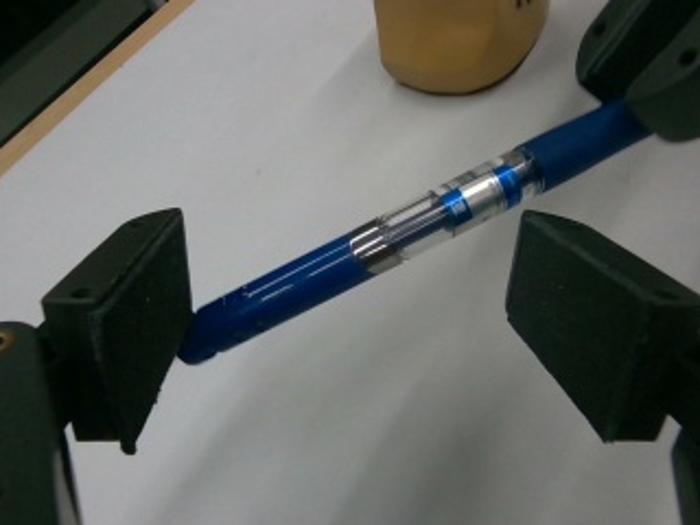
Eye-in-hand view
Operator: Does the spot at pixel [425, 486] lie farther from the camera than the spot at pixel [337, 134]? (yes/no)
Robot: No.
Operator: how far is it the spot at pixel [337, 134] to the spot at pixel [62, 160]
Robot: 20.3 cm.
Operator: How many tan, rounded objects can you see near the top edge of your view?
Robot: One
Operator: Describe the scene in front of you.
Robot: A blue pen with a clear middle section extends diagonally over a white surface, with its upper end at another dark gripper-like part. My dark gripper jaws are open on the left and right. A tan, rounded object is partly visible at the top, and a wooden edge runs along the upper left.
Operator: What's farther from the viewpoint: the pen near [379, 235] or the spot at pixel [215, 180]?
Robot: The spot at pixel [215, 180].
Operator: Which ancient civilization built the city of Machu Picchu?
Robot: The Inca
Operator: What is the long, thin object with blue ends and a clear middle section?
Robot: A pen
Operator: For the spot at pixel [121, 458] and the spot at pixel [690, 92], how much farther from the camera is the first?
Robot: 7.3 cm.
